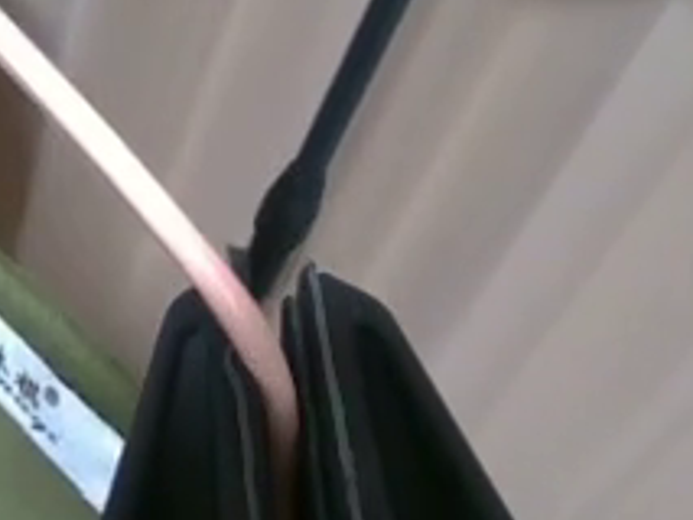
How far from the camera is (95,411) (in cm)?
11.8

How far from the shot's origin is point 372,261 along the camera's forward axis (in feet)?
3.02

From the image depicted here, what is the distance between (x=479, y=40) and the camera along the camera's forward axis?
0.79 m

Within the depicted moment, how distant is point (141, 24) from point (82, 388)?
696 millimetres

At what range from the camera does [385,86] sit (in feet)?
2.65

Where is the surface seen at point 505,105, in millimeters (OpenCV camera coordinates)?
(116, -114, 831)

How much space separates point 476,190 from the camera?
88.0 cm

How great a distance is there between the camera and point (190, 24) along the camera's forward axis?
0.78 meters

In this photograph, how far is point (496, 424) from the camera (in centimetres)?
106.1

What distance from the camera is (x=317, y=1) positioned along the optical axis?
2.499 feet

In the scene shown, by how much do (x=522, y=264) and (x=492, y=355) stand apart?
114mm

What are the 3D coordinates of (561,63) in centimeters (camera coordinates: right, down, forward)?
(15.1, -14.0, 80.8)

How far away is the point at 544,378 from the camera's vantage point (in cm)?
100.6

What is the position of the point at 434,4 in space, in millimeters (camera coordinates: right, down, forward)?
(58, -176, 768)
